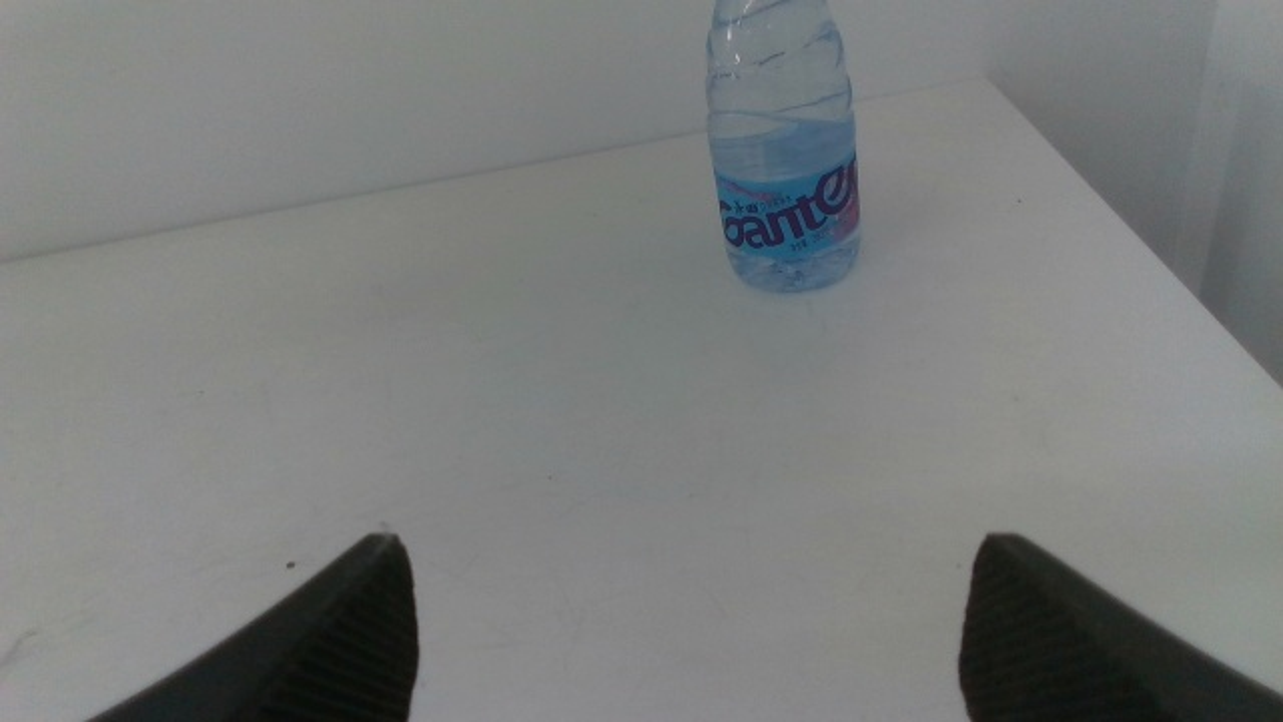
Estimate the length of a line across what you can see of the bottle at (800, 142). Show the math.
Actual size ≈ 6.1 cm
Endpoints: (711, 148), (853, 140)
Size in pixels = √((853 - 711)² + (148 - 140)²) = 142 px
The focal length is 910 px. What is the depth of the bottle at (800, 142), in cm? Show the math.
Depth = focal length × actual size / size in pixels = 910 × 6.1 / 142 = 39.1 cm
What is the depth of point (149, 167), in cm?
62.7
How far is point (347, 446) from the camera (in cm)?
40.0
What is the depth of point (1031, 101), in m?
0.61
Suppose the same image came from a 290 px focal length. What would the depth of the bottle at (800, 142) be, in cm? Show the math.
Depth = focal length × actual size / size in pixels = 290 × 6.1 / 142 = 12.5 cm
